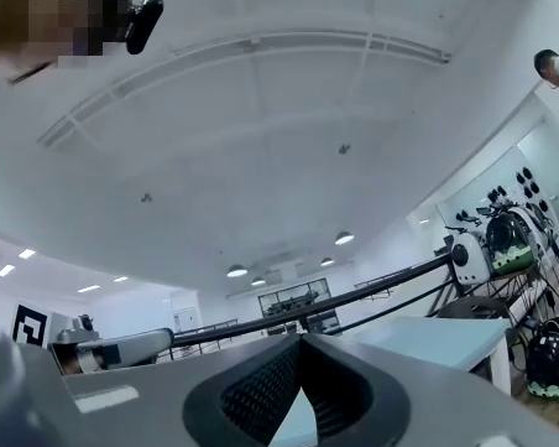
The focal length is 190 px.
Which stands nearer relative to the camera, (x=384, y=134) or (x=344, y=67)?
(x=344, y=67)

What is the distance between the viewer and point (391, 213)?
14.059 feet

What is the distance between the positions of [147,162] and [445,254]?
13.306 ft

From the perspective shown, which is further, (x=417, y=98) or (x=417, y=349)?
(x=417, y=98)

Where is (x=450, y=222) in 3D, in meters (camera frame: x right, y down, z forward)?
(4.742, -0.133, 3.996)

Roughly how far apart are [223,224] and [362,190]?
13.044 feet

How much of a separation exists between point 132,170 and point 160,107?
1.215m

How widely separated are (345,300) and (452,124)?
3.266m

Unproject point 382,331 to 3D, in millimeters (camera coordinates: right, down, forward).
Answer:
(630, 663, 939)

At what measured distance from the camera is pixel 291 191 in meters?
4.453

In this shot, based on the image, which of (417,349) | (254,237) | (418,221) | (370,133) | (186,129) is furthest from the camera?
(254,237)

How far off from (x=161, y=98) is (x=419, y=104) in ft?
13.401

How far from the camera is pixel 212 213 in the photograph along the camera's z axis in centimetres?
436.0

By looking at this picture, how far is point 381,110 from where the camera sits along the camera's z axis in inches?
112.56

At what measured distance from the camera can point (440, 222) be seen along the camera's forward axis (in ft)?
13.710

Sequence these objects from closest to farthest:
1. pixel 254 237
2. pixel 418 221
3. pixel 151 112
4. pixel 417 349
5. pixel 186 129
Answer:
pixel 417 349 < pixel 151 112 < pixel 186 129 < pixel 418 221 < pixel 254 237

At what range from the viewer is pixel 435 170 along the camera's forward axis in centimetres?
269.0

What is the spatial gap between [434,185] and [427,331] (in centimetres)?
333.1

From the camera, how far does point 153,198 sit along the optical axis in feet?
11.047

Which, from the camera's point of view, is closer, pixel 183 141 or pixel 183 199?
pixel 183 141

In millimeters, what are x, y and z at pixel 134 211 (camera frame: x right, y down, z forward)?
(-2888, -290, 3312)

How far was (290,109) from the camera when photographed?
8.678ft

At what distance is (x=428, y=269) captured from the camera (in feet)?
4.114
